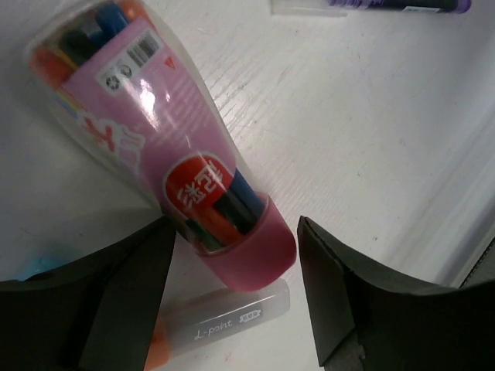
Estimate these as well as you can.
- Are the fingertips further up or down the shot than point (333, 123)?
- In the shot, the fingertips appear further down.
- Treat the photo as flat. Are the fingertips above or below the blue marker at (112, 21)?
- In the photo, the fingertips are below the blue marker at (112, 21).
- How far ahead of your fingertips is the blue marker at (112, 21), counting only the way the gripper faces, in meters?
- Approx. 0.010 meters.
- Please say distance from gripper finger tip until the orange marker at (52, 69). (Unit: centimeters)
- 9.6 centimeters.
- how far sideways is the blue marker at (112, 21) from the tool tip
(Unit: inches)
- I'd say 1.3 inches to the left.
